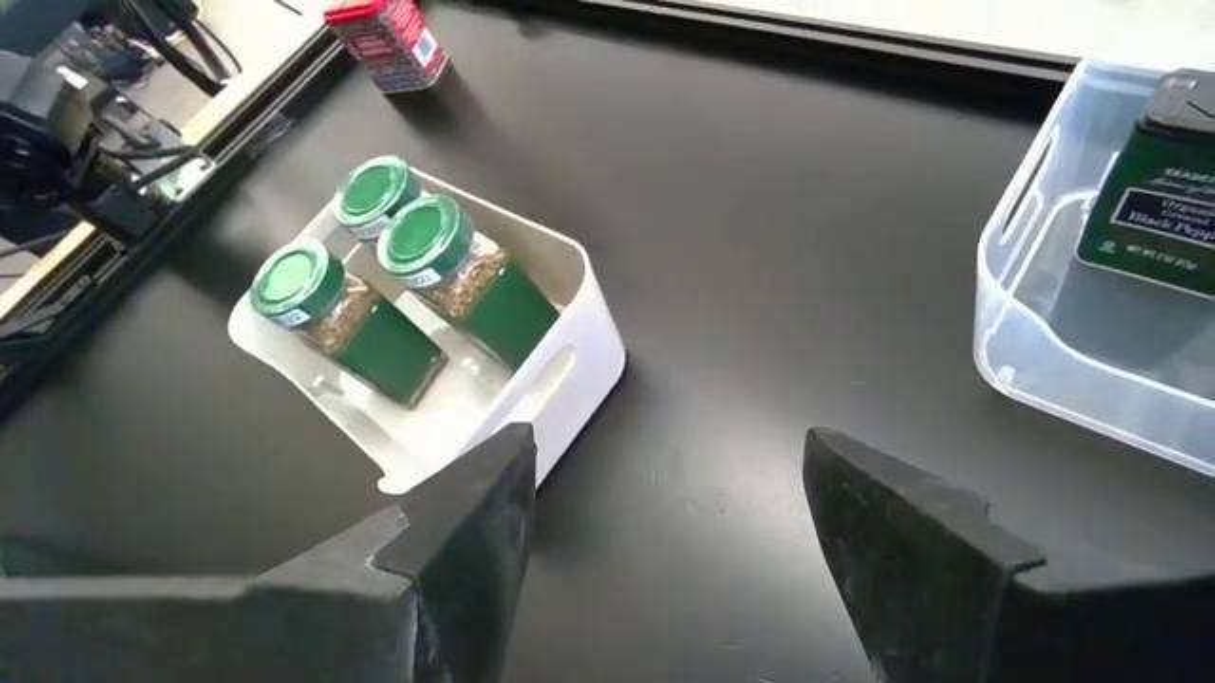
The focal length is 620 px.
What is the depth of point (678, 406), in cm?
31.4
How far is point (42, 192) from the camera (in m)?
0.50
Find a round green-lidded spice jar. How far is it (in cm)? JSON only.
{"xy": [382, 186], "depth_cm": 30.2}
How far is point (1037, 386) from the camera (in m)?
0.24
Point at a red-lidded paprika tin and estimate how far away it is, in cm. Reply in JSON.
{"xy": [382, 29], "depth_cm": 50.7}
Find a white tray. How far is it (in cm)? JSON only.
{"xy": [583, 378], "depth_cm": 29.8}
